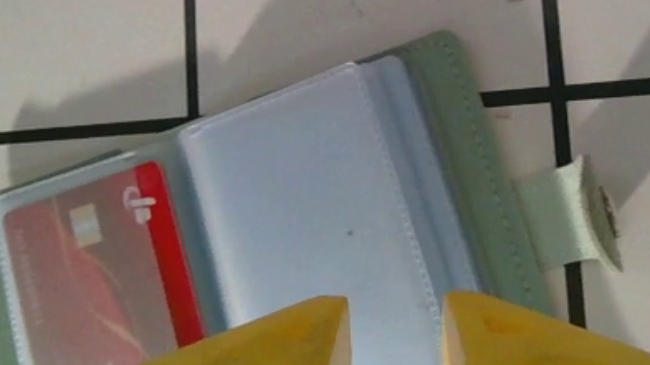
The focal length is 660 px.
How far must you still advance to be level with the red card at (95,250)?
The gripper's remaining advance to be level with the red card at (95,250) is 2.8 inches.
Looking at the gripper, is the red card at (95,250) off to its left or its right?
The side of the gripper that the red card at (95,250) is on is the left.
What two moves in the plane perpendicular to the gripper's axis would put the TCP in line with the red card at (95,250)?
The sideways and vertical offset from the gripper's axis to the red card at (95,250) is 3.2 inches to the left and 1.9 inches down.
